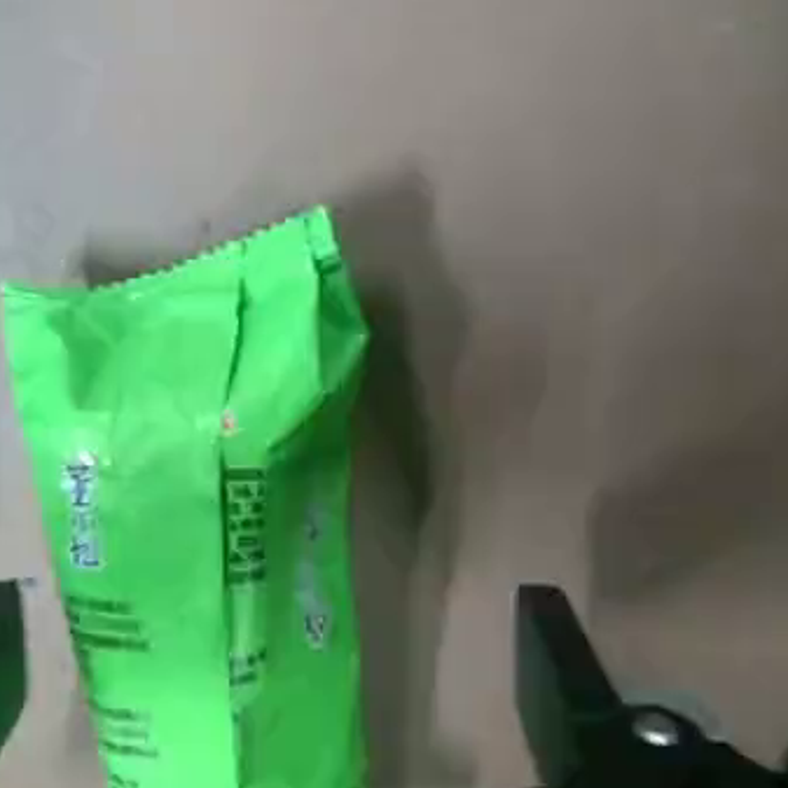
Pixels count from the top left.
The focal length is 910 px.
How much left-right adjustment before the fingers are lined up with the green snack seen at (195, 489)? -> left by 0.009 m
